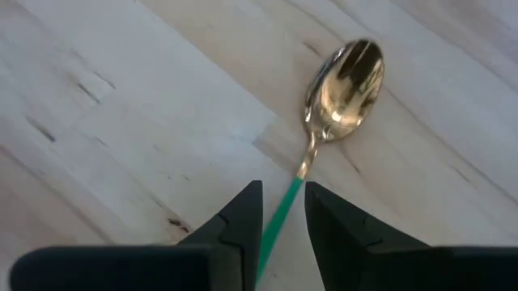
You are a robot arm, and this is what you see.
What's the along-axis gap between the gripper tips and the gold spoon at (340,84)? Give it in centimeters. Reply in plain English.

Estimated 4 centimetres.

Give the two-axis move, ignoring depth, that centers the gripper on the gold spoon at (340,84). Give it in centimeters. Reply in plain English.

3 centimetres to the right and 4 centimetres up.

